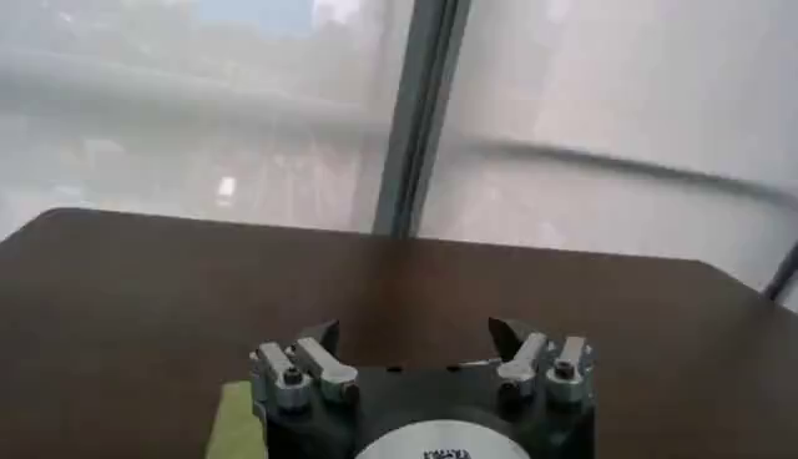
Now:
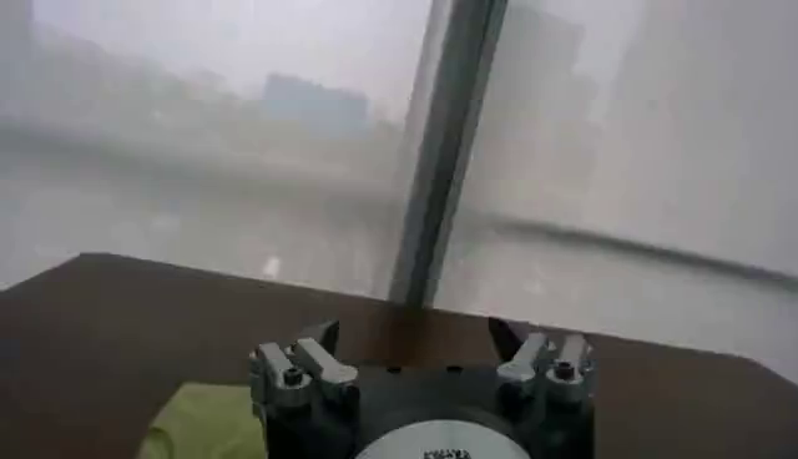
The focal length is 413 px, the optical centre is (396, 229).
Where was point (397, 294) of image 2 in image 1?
[381, 223]
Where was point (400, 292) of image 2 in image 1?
[385, 220]
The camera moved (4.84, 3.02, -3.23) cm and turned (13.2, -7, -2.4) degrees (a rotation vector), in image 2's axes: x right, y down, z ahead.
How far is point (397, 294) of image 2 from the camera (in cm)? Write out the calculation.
In image 1: (381, 223)
Lens distortion: small
With the camera's turn undone = (381, 223) rotated by (-13.2, 7, 2.4) degrees = (430, 320)
Shift in x = 430 - 397 = 33 px
Pixels from centre = 430 - 396 = 34 px
Depth = (focal length * move right - pixels from centre * move ahead) / shift = (413 * 4.84 - 34 * (-3.23)) / 33 = (1998.92 - (-109.82)) / 33 = 2108.74 / 33 = 63.9 cm
